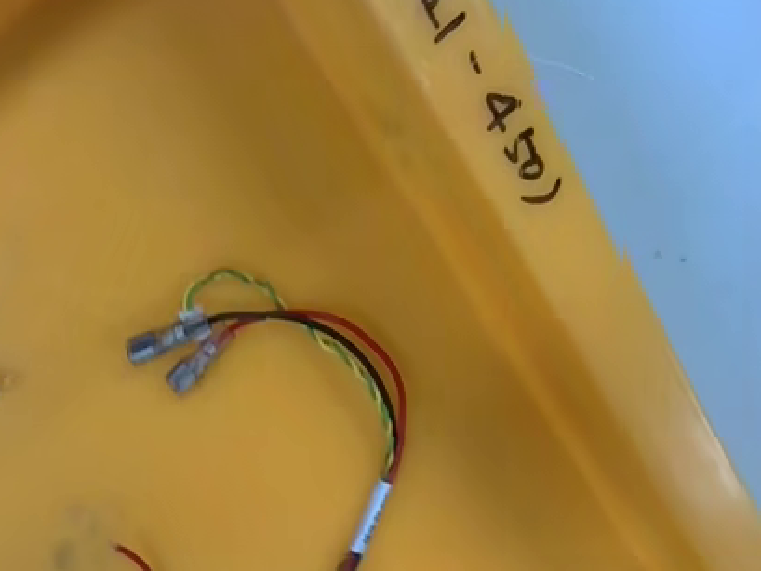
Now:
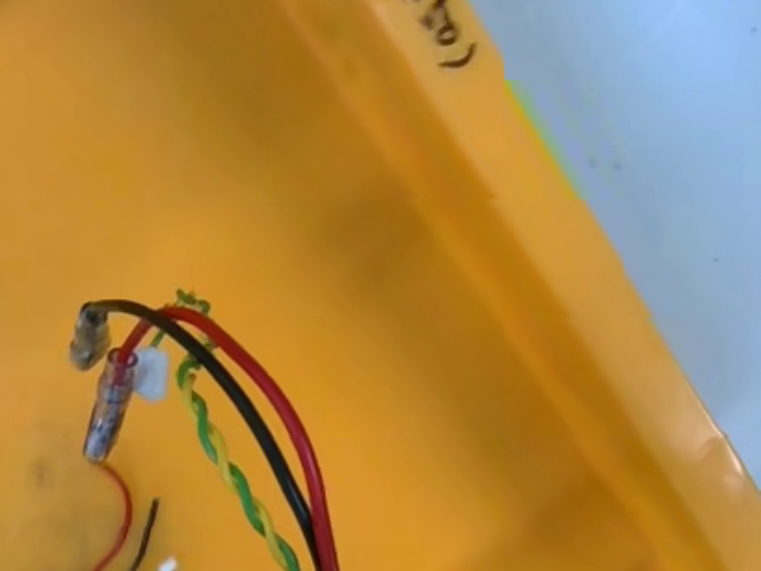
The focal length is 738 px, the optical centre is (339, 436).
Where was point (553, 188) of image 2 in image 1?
[635, 330]
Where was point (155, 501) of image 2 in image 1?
out of view
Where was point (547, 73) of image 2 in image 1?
[616, 163]
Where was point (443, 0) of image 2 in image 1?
[529, 133]
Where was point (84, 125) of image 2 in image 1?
[122, 208]
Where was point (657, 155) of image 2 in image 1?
[727, 250]
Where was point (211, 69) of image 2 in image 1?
[259, 153]
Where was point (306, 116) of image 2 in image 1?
[357, 204]
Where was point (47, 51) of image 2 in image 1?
[86, 131]
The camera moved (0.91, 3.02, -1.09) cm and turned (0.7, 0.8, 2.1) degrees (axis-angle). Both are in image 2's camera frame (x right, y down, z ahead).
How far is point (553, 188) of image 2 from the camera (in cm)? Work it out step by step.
In image 1: (635, 330)
Lens distortion: small
With the camera's turn undone = (635, 330) rotated by (-0.7, -0.8, -2.1) degrees = (619, 329)
Shift in y = 329 - 188 = 141 px
Pixels from centre = 329 - 436 = -107 px
Depth = (focal length * move down - pixels from centre * move ahead) / shift = (738 * 3.02 - (-107) * (-1.09)) / 141 = (2228.76 - 116.63) / 141 = 2112.13 / 141 = 15.0 cm
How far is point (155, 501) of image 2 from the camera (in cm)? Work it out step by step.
In image 1: out of view, so can't triangulate
Depth by eye ≈ 22.9 cm
